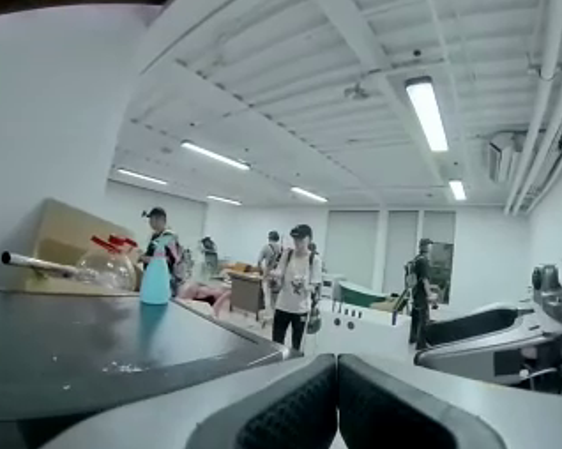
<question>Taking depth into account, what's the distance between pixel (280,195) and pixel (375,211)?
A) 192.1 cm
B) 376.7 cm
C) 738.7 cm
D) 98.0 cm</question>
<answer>A)</answer>
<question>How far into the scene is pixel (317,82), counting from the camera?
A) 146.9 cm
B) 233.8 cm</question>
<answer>B)</answer>
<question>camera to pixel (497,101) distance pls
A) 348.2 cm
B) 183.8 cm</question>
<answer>B)</answer>
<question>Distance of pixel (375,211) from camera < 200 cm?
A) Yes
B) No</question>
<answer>B)</answer>
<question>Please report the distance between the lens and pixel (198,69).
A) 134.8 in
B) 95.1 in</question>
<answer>B)</answer>
